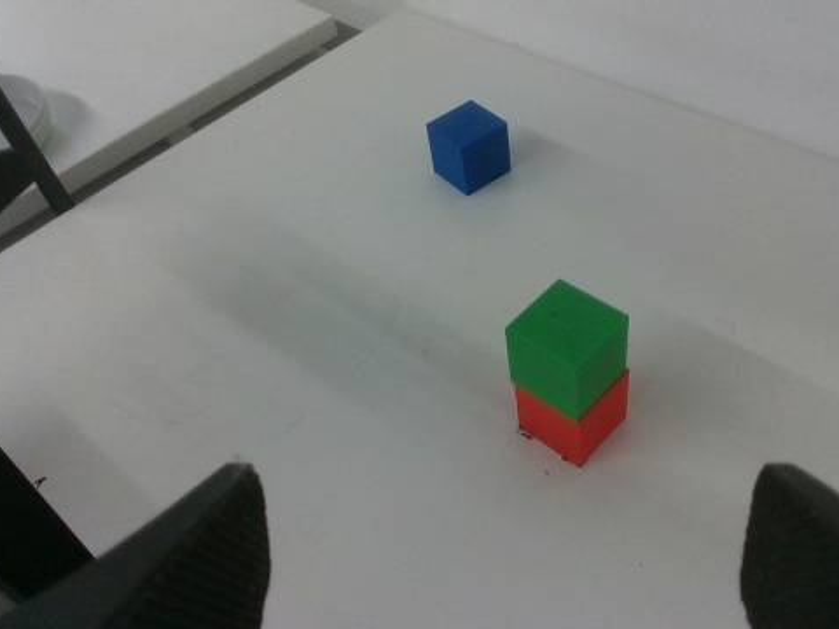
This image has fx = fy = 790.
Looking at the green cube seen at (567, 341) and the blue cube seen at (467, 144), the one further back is the blue cube.
